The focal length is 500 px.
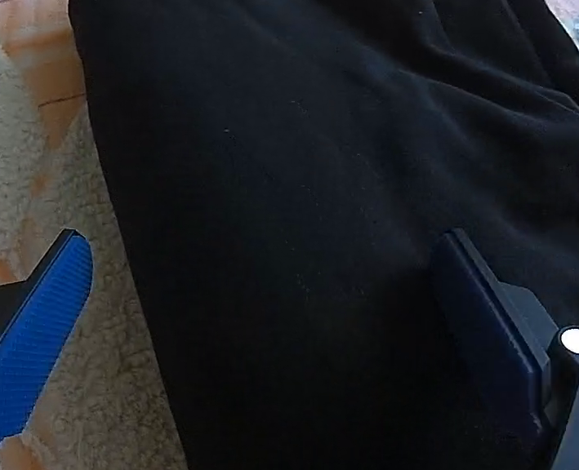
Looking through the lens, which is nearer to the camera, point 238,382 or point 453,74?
point 238,382

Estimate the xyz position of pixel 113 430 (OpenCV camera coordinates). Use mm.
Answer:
(-54, 66, 147)

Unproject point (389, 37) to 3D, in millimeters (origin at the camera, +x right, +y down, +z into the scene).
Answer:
(38, -72, 175)

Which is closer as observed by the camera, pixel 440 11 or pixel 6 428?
pixel 6 428

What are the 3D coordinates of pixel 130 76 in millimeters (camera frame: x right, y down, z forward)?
(-49, -47, 142)

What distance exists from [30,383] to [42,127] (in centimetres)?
13.5

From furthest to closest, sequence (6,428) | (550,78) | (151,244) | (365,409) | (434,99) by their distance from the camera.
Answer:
(550,78) → (434,99) → (151,244) → (365,409) → (6,428)

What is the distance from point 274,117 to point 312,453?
8.9 cm

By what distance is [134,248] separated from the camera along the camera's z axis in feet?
0.439

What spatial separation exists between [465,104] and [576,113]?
0.046 m

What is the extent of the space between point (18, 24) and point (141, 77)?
12.0 cm

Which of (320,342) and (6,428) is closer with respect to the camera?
(6,428)

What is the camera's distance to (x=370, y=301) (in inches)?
4.59

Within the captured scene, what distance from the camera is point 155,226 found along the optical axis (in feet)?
0.424

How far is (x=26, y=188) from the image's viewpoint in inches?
6.84

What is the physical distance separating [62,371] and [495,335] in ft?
0.429

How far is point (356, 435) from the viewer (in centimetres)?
10.7

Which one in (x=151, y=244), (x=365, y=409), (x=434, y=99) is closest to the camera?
(x=365, y=409)

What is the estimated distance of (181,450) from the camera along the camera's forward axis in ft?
0.489

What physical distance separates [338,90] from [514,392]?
4.12 inches

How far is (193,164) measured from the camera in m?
0.129

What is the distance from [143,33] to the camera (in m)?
0.146

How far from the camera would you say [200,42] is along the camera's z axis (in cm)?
14.7
